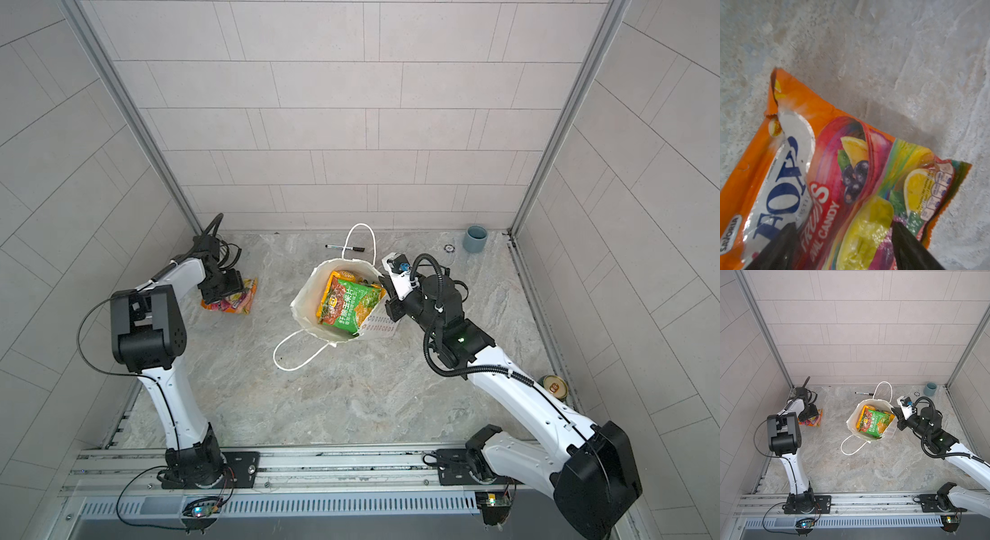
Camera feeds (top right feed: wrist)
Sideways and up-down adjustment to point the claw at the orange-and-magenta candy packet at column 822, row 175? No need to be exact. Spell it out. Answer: left eleven millimetres, up thirty-nine millimetres
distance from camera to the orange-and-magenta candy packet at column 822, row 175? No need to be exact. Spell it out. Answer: seventy-eight millimetres
